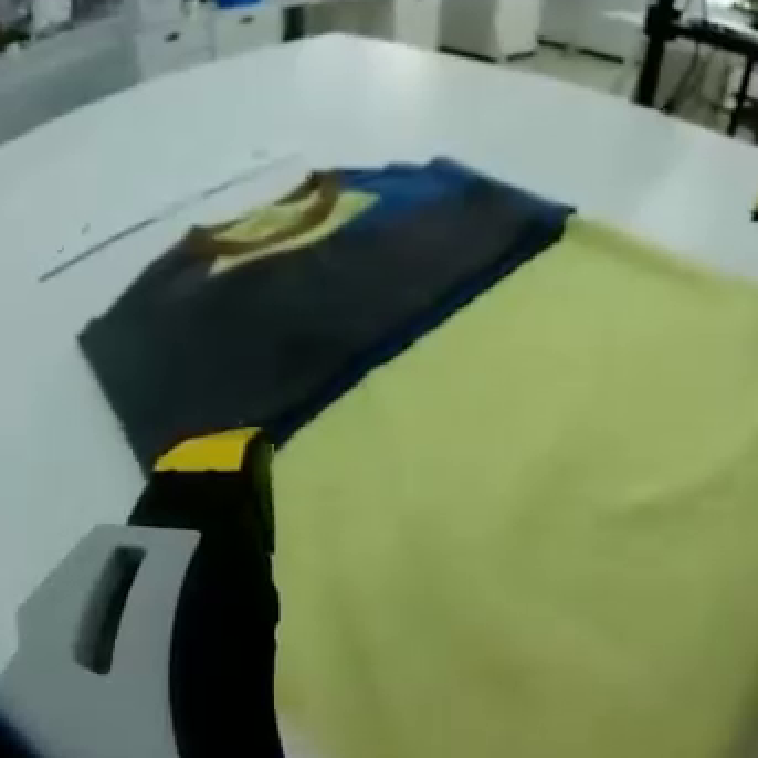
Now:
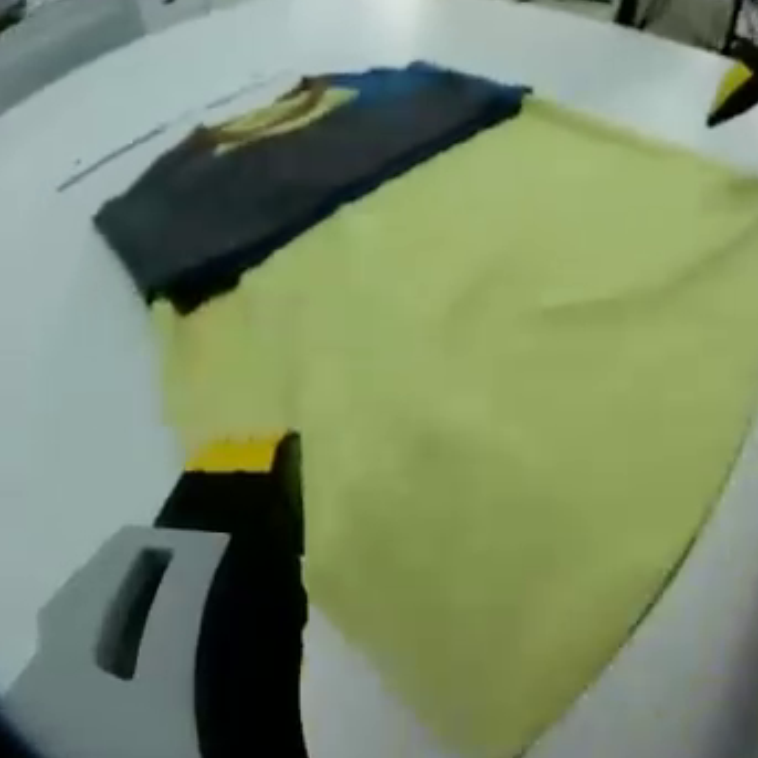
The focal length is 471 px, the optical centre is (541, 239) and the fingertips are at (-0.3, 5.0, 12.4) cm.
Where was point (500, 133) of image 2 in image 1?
[542, 265]
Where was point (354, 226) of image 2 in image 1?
[389, 397]
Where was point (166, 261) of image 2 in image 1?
[166, 421]
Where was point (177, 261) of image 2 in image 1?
[179, 423]
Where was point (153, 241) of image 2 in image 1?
[148, 390]
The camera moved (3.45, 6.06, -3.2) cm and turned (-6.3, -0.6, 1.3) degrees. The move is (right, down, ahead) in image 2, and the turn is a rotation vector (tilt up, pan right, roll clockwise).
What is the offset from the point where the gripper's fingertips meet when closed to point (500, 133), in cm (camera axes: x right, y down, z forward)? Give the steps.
Same point in image 1: (542, 265)
Lens distortion: small
With the camera's turn undone = (542, 265) rotated by (6.3, 0.6, -1.3) degrees = (547, 213)
Shift in y = 213 - 133 = 80 px
Pixels from centre = 213 - 239 = -26 px
Depth = (focal length × move down - pixels from centre × move ahead) / shift = (471 × 6.06 - (-26) × (-3.2)) / 80 = (2854.26 - 83.2) / 80 = 2771.06 / 80 = 34.6 cm
Right of the camera = (x - centre x) × depth / focal length = (500 - 541) × 34.6 / 471 = -3.0 cm
Down from the camera = (y - centre y) × depth / focal length = (133 - 239) × 34.6 / 471 = -7.8 cm
Offset = (right, down, depth) - fingertips = (-3.0, -7.8, 34.6) - (-0.3, 5.0, 12.4) = (-2.7, -12.8, 22.2) cm
Between the fingers? no
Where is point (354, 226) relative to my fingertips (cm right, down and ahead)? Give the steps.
Same point in image 1: (389, 397)
Lens distortion: too large to triangulate
Depth by eye ≈ 24.1 cm
Right of the camera ≈ -10.1 cm
Down from the camera ≈ -0.7 cm
Offset = (right, down, depth) - fingertips = (-10.1, -0.7, 24.1) - (-0.3, 5.0, 12.4) = (-9.8, -5.7, 11.7) cm
Between the fingers? no
